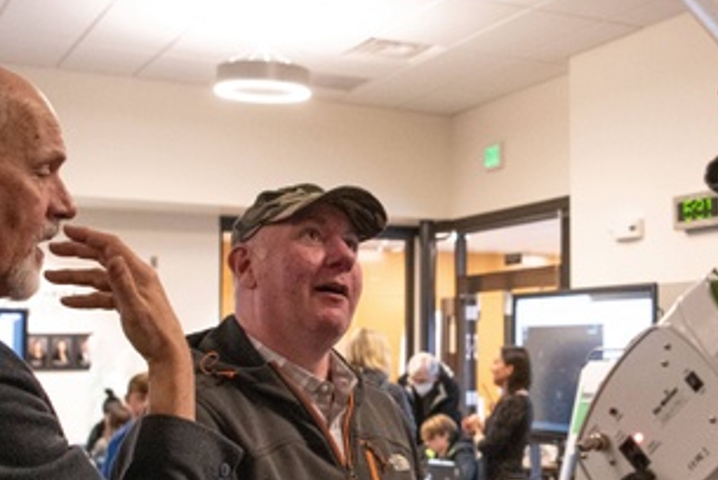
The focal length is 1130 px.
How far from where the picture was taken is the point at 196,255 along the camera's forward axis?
27.2 ft

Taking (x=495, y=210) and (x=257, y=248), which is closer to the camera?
(x=257, y=248)

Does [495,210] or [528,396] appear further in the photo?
[495,210]

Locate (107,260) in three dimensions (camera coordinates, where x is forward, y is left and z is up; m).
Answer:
(1.15, 0.24, -0.02)

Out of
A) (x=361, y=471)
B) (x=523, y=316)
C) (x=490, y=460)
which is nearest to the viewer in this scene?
(x=361, y=471)

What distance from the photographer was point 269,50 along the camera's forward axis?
673 cm

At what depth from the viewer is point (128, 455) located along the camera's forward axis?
1.18 metres

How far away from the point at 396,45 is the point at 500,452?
2518 mm

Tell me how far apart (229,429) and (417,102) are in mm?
6624

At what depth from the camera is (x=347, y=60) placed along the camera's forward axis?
22.7 feet

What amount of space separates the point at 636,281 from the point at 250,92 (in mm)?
2302

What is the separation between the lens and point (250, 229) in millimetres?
1832

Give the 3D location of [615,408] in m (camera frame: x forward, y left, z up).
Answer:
(1.04, -0.24, -0.16)

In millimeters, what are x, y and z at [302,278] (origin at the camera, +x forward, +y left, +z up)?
(1734, 80, -59)

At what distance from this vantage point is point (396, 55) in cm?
676

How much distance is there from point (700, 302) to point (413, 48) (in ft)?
18.8

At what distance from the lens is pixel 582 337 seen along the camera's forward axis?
5924 mm

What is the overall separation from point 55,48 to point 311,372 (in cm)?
559

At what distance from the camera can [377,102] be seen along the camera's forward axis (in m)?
8.04

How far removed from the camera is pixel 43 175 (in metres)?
1.21

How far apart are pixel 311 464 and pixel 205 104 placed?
21.0 feet

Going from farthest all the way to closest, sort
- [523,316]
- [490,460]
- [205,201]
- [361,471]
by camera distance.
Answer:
[205,201] > [523,316] > [490,460] > [361,471]
